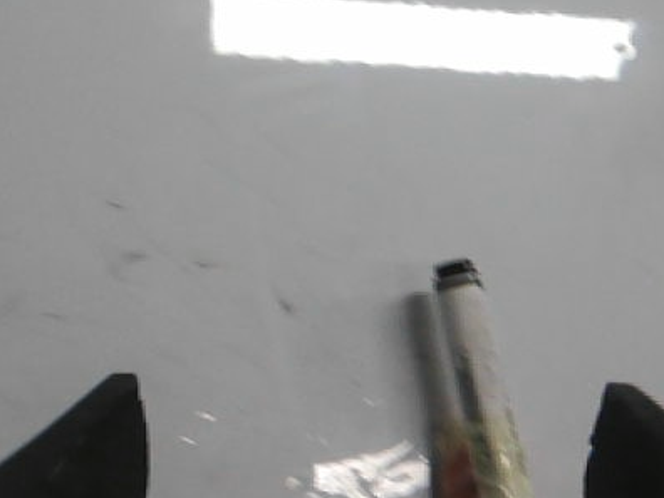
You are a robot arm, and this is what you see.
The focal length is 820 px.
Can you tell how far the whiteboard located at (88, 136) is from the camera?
The camera is 0.261 meters from the whiteboard located at (88, 136).
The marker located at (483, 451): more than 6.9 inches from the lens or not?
Yes.
